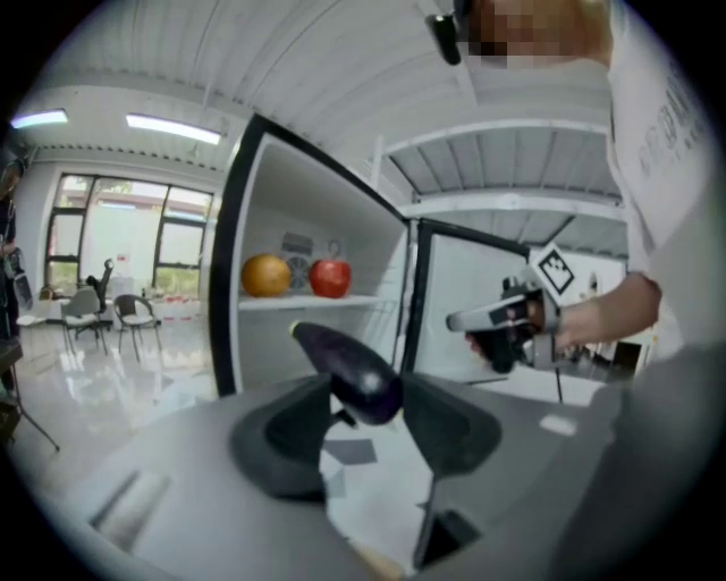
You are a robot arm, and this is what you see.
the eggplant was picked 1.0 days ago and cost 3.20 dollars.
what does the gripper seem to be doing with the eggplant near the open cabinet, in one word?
storing
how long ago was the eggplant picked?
the eggplant was picked 1.0 days ago.
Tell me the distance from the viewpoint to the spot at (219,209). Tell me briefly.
Close to 12.9 centimetres.
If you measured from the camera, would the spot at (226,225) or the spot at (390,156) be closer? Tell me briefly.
The spot at (226,225) is the nearer one.
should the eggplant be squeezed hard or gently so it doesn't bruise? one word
gently
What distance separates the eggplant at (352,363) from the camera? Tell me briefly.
10.3 centimetres from the camera.
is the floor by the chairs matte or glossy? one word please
glossy
